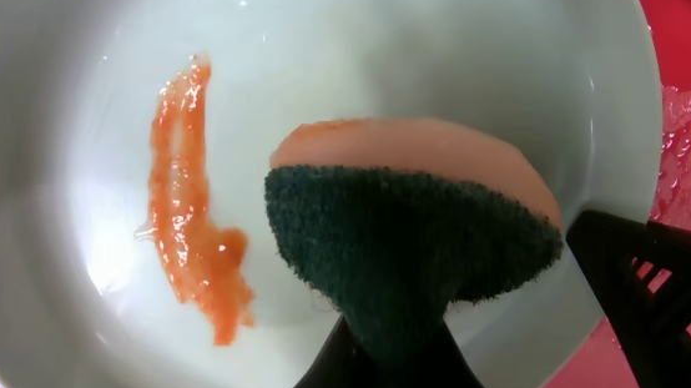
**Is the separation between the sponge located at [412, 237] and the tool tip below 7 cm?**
Yep

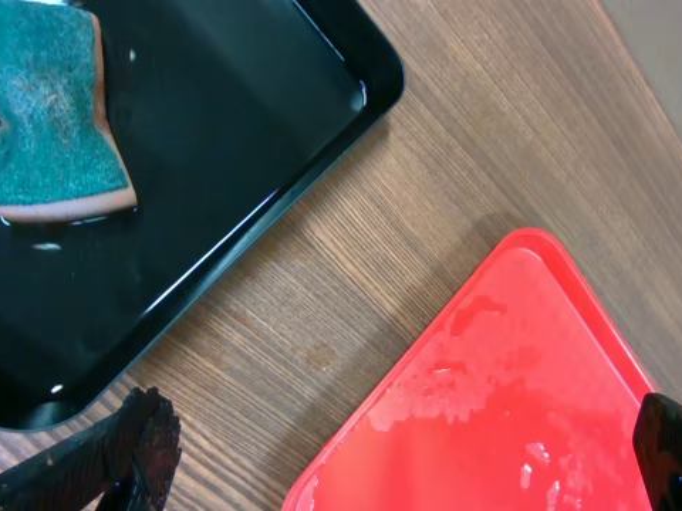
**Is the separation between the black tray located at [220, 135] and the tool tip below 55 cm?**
Yep

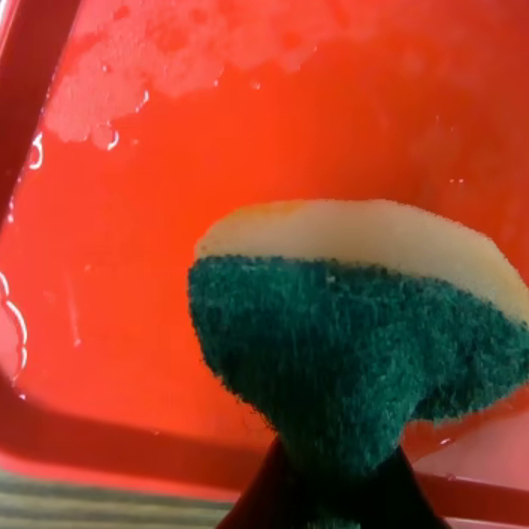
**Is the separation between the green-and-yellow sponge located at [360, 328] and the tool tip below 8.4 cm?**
Yep

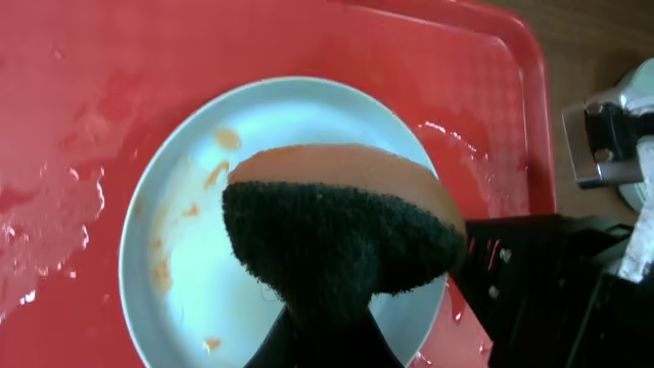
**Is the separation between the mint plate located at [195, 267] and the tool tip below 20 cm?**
Yep

